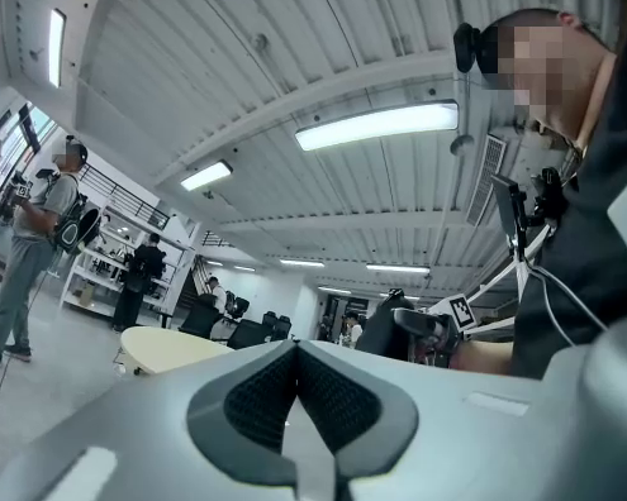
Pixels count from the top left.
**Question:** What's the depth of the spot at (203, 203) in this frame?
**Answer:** 12.2 ft

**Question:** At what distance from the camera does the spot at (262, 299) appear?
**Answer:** 20.8 ft

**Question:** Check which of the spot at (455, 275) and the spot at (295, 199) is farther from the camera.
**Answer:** the spot at (455, 275)

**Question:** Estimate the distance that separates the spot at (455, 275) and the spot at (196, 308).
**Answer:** 17.3 ft

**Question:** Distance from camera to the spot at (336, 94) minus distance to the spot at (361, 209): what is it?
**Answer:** -5.4 ft

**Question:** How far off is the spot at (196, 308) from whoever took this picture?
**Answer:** 7.1 ft

